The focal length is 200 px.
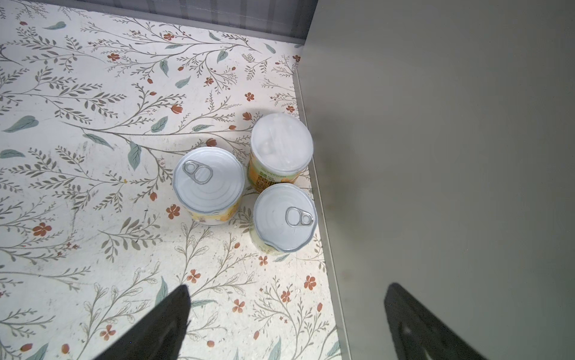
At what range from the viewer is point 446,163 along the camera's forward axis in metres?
0.134

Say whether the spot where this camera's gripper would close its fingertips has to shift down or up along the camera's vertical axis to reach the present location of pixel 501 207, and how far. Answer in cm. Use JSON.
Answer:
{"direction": "up", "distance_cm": 3.7}

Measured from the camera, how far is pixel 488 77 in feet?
0.356

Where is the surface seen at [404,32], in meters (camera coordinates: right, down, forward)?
(0.090, -0.106, 0.155)

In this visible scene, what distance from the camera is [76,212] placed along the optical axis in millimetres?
232

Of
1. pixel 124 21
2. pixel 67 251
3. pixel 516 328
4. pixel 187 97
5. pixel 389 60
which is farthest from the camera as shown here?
pixel 124 21

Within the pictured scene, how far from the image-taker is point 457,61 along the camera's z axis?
122mm

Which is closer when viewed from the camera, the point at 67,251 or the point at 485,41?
the point at 485,41

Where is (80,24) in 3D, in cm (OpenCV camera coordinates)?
(-32.9, -23.1, 32.0)

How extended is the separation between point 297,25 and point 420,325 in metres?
0.532

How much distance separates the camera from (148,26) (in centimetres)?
35.1

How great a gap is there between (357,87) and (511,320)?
0.662 ft

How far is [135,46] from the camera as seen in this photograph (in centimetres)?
33.1

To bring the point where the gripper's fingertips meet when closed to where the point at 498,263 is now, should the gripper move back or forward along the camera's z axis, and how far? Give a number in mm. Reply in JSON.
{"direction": "forward", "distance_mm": 19}

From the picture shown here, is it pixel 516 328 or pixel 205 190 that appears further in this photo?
pixel 205 190

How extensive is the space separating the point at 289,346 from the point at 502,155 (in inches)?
10.22

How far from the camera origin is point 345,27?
227 millimetres

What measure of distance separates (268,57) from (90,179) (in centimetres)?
33.9

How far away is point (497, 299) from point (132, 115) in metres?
0.413

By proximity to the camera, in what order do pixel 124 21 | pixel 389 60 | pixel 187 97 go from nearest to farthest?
pixel 389 60 → pixel 187 97 → pixel 124 21

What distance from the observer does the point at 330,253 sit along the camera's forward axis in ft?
0.893

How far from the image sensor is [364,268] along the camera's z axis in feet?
0.716

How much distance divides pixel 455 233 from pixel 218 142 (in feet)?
0.957

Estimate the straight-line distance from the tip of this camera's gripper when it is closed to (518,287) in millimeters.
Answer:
123

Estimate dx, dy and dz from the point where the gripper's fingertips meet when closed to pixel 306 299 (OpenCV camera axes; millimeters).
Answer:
(25, 92, 166)

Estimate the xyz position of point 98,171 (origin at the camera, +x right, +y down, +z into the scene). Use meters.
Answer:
(-0.238, -0.011, 0.253)
